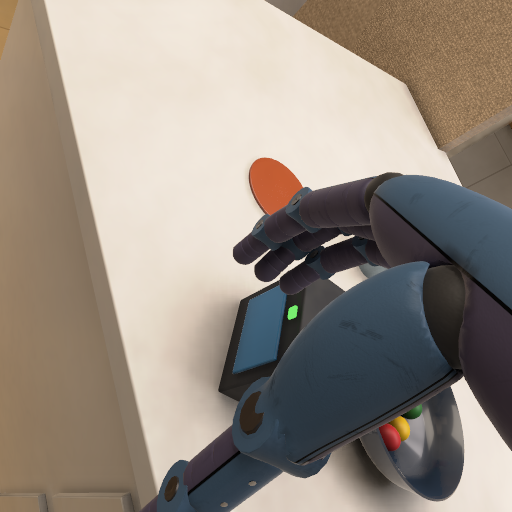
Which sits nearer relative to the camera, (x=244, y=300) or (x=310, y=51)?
(x=244, y=300)

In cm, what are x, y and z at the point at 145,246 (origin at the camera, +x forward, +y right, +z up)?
(33.3, -9.2, 0.8)

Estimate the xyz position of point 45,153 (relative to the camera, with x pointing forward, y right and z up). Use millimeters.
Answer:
(471, -248, 121)

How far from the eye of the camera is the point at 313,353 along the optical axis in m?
0.09

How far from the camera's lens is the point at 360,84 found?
0.85 metres

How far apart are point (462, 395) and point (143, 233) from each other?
1.713 feet

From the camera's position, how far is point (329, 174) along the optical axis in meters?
0.59

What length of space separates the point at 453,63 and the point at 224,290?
3.196ft

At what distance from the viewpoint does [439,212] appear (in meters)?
0.10

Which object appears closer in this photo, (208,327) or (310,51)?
(208,327)

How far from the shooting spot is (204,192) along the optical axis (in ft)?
1.33

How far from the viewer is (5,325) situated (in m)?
0.63

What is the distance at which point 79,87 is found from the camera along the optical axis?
35.5cm

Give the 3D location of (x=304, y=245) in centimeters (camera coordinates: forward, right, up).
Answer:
(21.5, 2.6, 0.6)

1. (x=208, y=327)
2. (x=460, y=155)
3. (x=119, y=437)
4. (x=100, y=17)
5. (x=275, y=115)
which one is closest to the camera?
(x=208, y=327)

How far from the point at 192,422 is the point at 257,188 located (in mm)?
263

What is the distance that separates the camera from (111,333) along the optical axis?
30.0 cm

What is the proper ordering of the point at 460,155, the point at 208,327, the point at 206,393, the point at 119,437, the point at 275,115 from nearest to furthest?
the point at 206,393
the point at 208,327
the point at 119,437
the point at 275,115
the point at 460,155

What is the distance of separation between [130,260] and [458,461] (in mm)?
394

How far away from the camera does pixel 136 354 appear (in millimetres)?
291

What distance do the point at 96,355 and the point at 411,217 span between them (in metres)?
0.37

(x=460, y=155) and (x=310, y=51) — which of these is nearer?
(x=310, y=51)

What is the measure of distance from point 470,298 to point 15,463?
76.0cm
